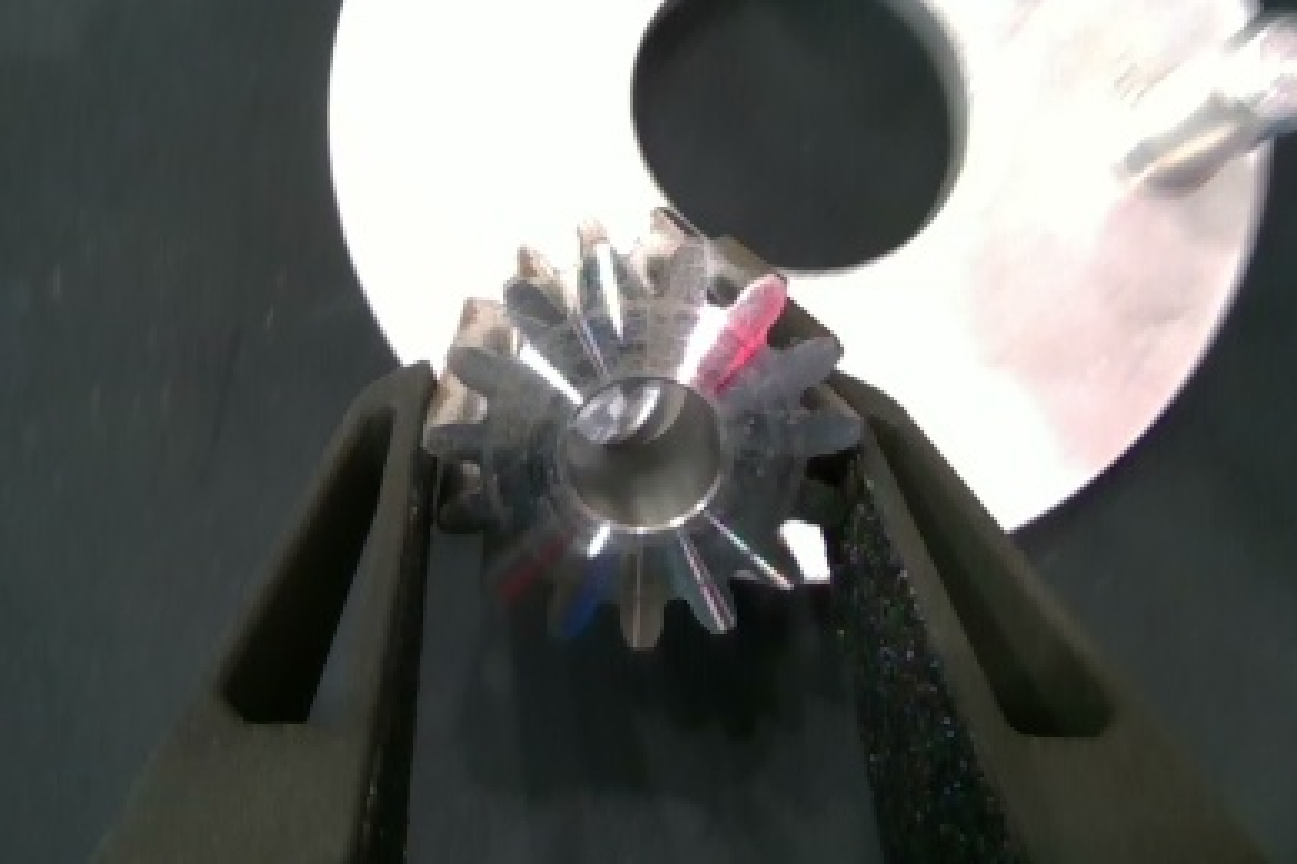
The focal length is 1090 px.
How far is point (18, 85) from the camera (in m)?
0.164
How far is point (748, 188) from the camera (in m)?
0.165
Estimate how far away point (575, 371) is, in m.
0.103
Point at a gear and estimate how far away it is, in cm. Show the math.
Location: (631, 432)
Edges: (447, 357), (797, 495)
Size in the image = √((797 - 447)² + (495 - 357)²) = 376 px
Real size ≈ 3.7 cm
Distance = focal length × real size / size in the image = 1090 × 3.7 / 376 = 10.7 cm
